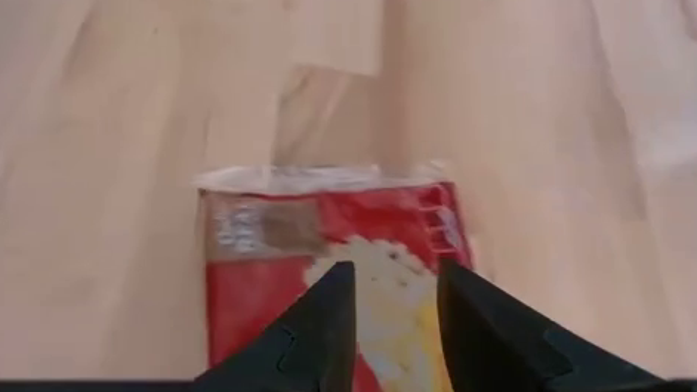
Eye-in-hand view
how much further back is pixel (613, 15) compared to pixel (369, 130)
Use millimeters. 80 millimetres
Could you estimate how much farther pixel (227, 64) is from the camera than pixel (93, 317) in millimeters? 58 millimetres
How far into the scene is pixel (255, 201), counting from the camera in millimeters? 184 millimetres
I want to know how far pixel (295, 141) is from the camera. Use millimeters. 215 millimetres
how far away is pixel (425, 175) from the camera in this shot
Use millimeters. 219 millimetres
